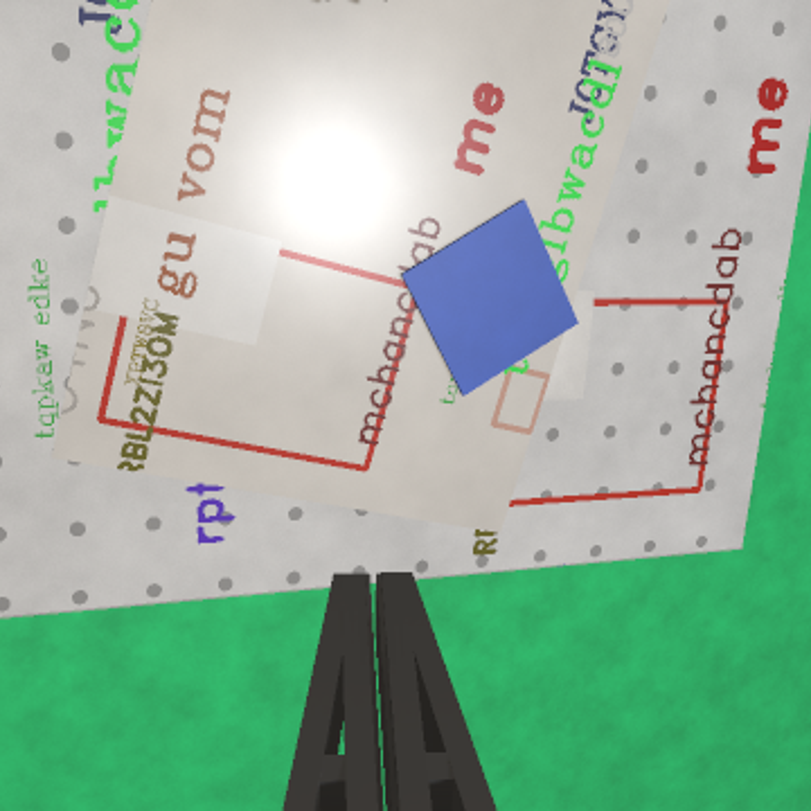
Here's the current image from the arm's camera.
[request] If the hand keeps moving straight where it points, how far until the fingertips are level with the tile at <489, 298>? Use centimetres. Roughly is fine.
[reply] 31 centimetres
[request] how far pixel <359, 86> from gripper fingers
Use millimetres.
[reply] 330 millimetres
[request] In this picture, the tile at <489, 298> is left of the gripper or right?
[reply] right
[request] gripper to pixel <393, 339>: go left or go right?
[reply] right
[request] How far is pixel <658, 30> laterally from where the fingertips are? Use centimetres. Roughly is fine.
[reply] 15 centimetres to the right
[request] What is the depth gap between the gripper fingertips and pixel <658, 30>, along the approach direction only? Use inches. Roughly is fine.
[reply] 15 inches
